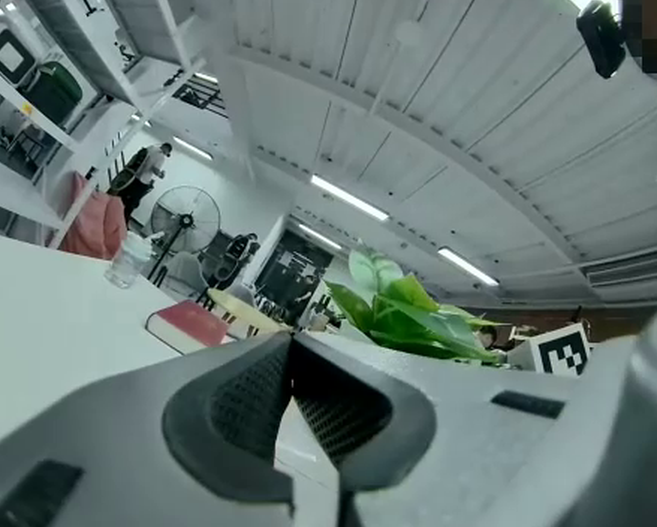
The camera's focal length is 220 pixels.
Question: What's the 3D distance point (x=250, y=23) to point (x=243, y=120), in m? Just the number.
Answer: 1.5

Question: Compute the depth difference, point (x=250, y=23) minus point (x=144, y=357). (Unit: m) Just the number.
Answer: 1.0

Question: Point (x=178, y=315) vs point (x=243, y=120): is the first one nearer the camera?
Answer: Yes.

Question: How far do you reckon point (x=178, y=315) is from point (x=306, y=226), in m? Just the number.
Answer: 4.6

Question: Estimate how far from the lens point (x=315, y=223) is. (Unit: m) Just the number.
Answer: 5.0

